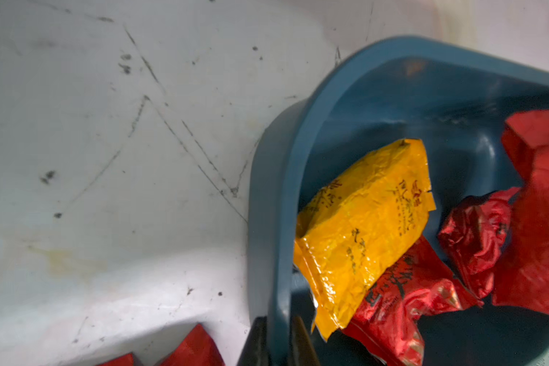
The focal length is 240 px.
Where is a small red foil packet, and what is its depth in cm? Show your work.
Pixel: (417, 289)
Opposite edges: (374, 356), (454, 277)
Apparent span = √((454 − 374)² + (356 − 277)²) = 112 px
Actual span ≈ 6.7 cm
Depth = focal length × actual span ÷ apparent span = 240 × 6.7 ÷ 112 = 14.4 cm
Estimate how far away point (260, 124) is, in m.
0.127
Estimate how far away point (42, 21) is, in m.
0.080
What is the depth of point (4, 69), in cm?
7.8
